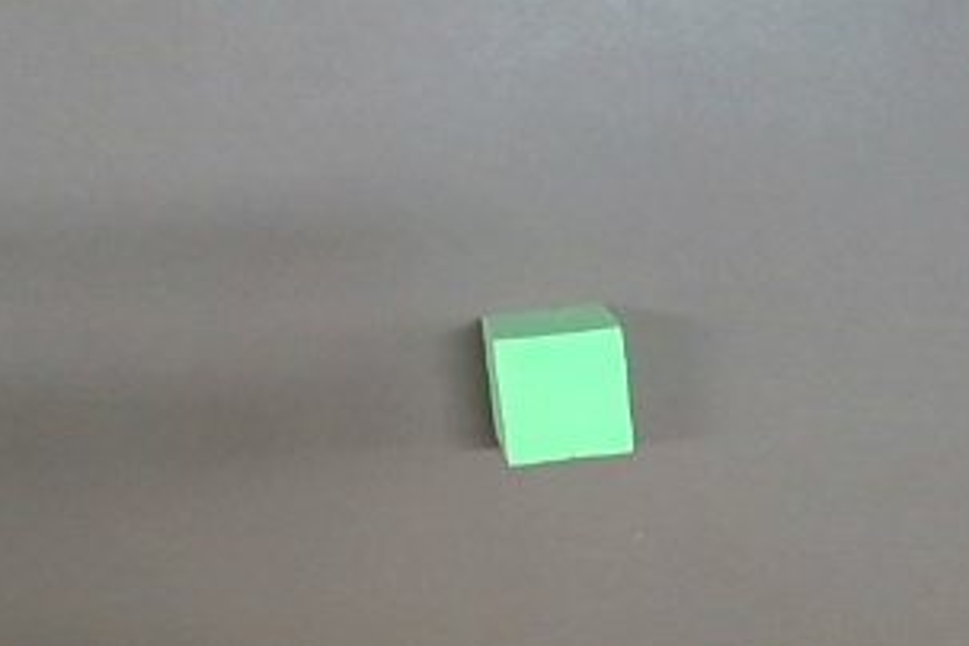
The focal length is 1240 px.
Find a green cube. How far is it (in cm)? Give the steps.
Position in the image: (558, 359)
Edges: (551, 312), (567, 458)
Apparent size = √((567 − 551)² + (458 − 312)²) = 147 px
Actual size ≈ 6.8 cm
Distance from the camera = focal length × actual size ÷ apparent size = 1240 × 6.8 ÷ 147 = 57.4 cm
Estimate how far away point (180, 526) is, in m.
0.630
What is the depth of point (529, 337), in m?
0.569
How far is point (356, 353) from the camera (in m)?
0.619
